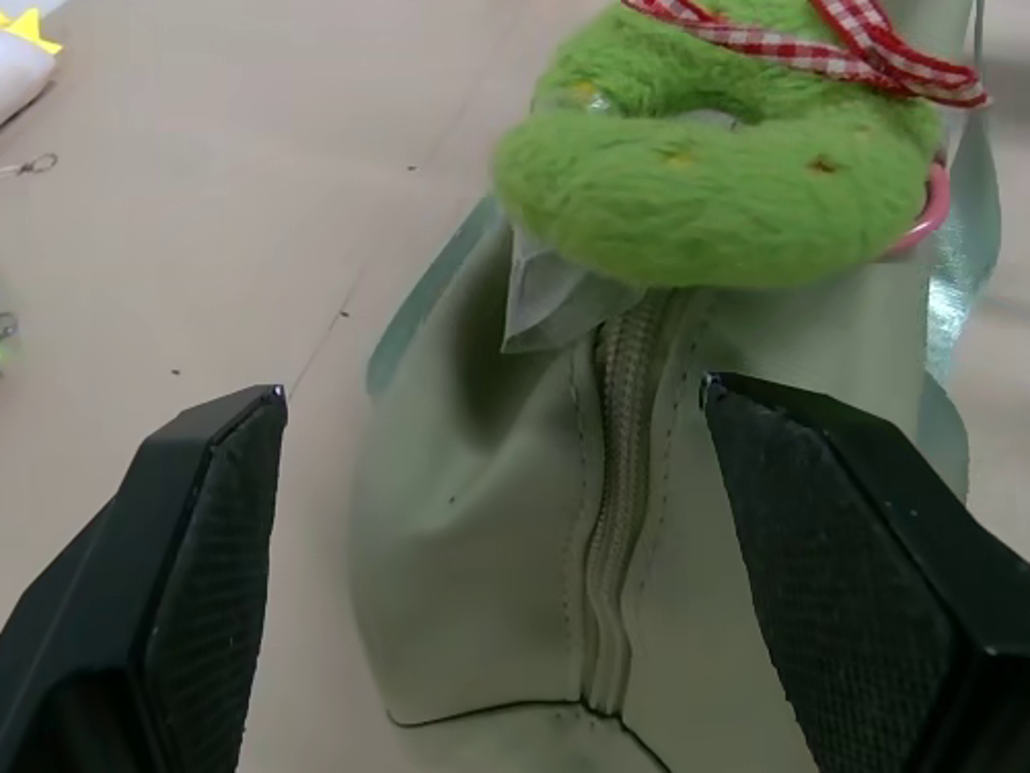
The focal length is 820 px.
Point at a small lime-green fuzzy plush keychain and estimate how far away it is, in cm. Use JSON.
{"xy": [786, 192], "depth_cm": 9.4}
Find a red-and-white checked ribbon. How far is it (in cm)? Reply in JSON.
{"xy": [872, 58], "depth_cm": 10.9}
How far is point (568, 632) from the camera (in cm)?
14.0
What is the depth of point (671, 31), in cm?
11.5
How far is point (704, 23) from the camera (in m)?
0.115
